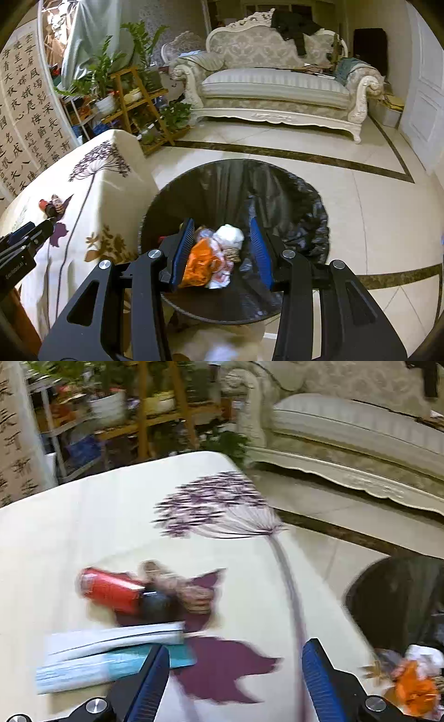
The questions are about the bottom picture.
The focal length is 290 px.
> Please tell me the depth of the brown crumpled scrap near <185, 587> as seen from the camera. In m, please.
0.178 m
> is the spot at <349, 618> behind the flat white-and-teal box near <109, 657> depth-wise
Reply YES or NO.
YES
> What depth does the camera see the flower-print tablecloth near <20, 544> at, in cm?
25.6 cm
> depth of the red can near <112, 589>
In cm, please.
17.3 cm
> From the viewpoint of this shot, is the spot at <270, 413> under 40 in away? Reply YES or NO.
NO
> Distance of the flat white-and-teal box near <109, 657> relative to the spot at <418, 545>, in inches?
56.8 in
